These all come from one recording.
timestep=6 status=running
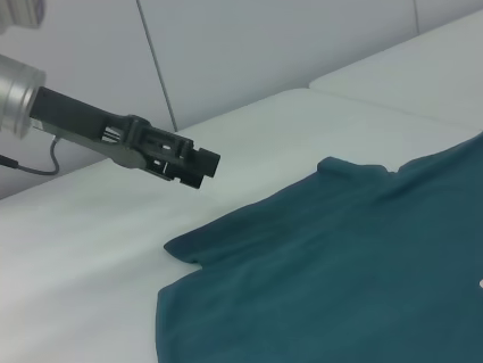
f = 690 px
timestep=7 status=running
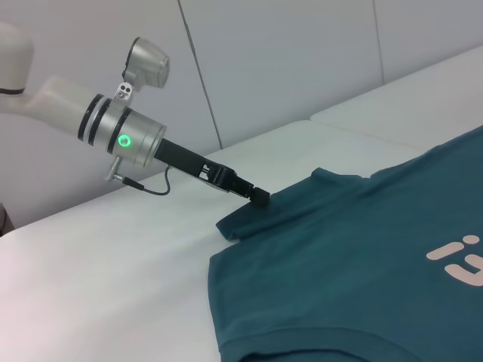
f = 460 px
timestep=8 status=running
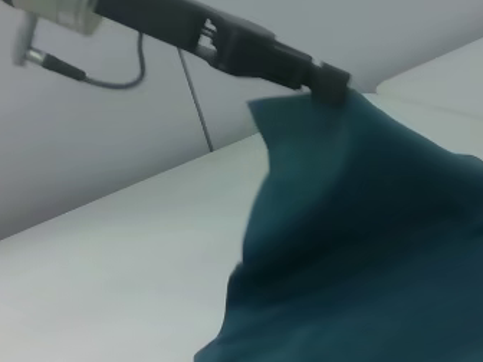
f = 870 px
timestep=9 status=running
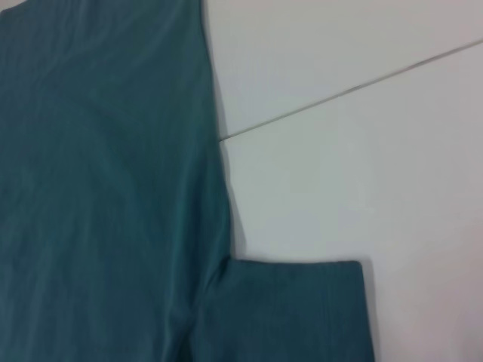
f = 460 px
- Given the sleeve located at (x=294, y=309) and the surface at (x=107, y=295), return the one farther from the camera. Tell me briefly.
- The surface at (x=107, y=295) sits farther back.
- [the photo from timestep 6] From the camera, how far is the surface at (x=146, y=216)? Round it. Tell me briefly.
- The camera is 65 cm from the surface at (x=146, y=216).
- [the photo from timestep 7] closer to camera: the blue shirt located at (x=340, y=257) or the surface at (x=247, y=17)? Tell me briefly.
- Pretty sure it's the blue shirt located at (x=340, y=257).
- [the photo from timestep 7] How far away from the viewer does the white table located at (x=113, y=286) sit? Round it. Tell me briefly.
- Estimated at 51 cm.
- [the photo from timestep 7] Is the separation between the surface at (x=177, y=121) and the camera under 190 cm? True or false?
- true
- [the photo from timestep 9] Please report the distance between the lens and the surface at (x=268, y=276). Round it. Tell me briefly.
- Approximately 27 cm.
